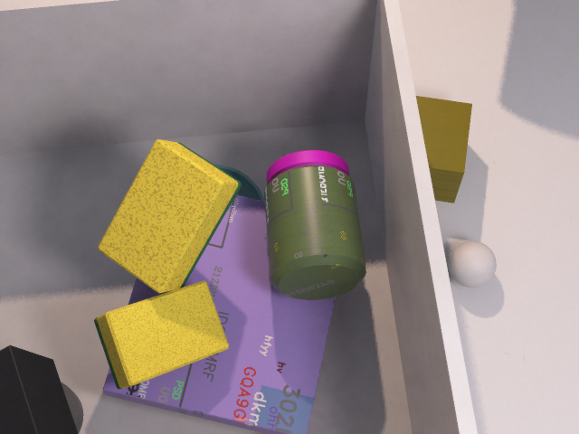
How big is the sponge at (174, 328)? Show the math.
Physical span: about 9.3 cm
Endpoints: (105, 353), (217, 314)
Span in pixels = sqrt((217 - 105)^2 + (353 - 314)^2) = 119 px
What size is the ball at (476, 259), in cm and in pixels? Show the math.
Physical span: about 4.2 cm
Endpoints: (455, 281), (489, 247)
Span in pixels = sqrt((489 - 455)^2 + (281 - 247)^2) = 48 px
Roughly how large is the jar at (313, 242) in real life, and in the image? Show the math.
Physical span: about 12.4 cm
Endpoints: (302, 151), (321, 298)
Span in pixels = sqrt((321 - 302)^2 + (298 - 151)^2) = 148 px
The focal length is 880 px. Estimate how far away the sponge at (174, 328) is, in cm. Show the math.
Distance from the camera = focal length * physical span / span in pixels = 880 * 9.3 / 119 = 68.8 cm
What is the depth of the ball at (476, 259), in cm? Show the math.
Distance from the camera = focal length * physical span / span in pixels = 880 * 4.2 / 48 = 77.0 cm
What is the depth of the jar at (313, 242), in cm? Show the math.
Distance from the camera = focal length * physical span / span in pixels = 880 * 12.4 / 148 = 73.7 cm
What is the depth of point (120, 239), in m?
0.69
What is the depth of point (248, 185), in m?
0.83
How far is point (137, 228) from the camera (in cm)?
68.4
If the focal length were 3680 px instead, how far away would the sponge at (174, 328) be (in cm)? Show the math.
Distance from the camera = focal length * physical span / span in pixels = 3680 * 9.3 / 119 = 287.6 cm
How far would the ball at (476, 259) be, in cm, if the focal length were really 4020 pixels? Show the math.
Distance from the camera = focal length * physical span / span in pixels = 4020 * 4.2 / 48 = 351.8 cm
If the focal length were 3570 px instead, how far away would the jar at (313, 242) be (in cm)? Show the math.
Distance from the camera = focal length * physical span / span in pixels = 3570 * 12.4 / 148 = 299.1 cm
